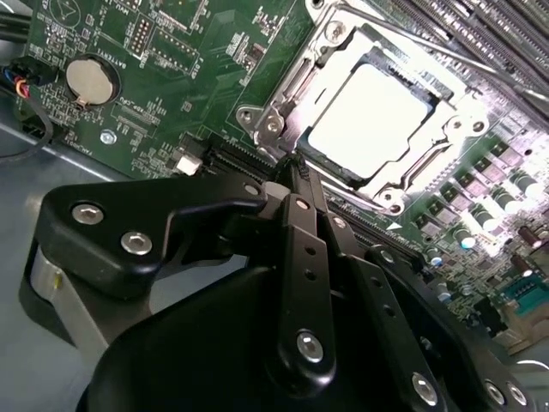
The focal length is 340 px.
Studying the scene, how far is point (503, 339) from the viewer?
0.206m

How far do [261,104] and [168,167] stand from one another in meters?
0.060

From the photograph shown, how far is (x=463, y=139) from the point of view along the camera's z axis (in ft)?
0.534

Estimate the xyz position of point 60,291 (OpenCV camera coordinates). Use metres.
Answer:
(-0.046, 0.019, 0.073)

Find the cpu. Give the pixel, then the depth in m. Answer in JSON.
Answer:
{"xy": [369, 116], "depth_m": 0.151}

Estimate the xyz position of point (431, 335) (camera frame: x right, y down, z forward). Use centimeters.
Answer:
(4.5, 3.7, 9.5)

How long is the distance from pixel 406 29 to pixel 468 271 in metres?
0.152

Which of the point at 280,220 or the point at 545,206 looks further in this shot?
the point at 545,206

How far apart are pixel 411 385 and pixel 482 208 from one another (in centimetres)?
15.3

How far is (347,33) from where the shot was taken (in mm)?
136

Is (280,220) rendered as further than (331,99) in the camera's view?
No

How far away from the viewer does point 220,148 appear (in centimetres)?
16.5

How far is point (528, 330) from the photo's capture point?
20.6cm

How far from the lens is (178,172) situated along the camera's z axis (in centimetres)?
16.7

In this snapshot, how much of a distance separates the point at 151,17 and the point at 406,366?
15.2 centimetres

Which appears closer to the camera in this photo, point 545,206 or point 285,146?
point 285,146

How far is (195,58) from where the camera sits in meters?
0.148

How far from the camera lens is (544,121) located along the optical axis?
0.153 meters
